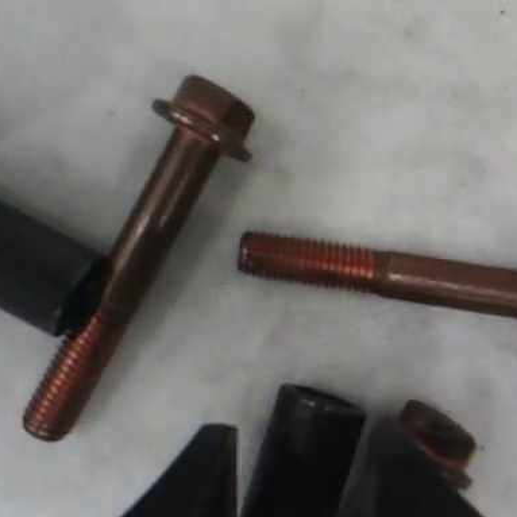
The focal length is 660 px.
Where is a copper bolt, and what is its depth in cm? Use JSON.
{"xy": [212, 120], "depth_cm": 12.1}
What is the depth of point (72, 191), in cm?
13.2
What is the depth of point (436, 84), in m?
0.14
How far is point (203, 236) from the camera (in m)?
0.14
